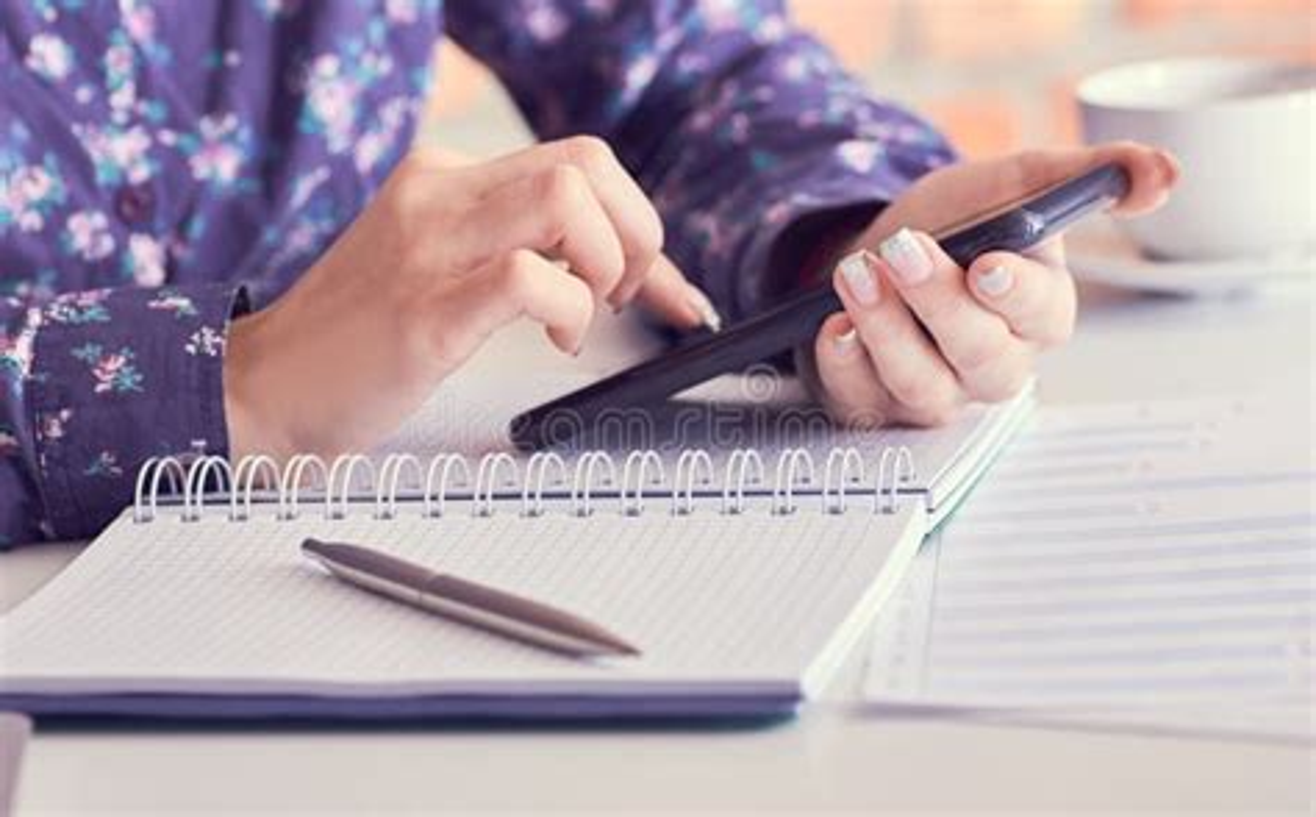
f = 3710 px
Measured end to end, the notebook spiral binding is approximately 18.6 cm.
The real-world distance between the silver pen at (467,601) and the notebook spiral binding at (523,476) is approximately 9.4 cm.
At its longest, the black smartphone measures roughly 16.4 cm.
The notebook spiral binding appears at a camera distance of 89.4 cm.
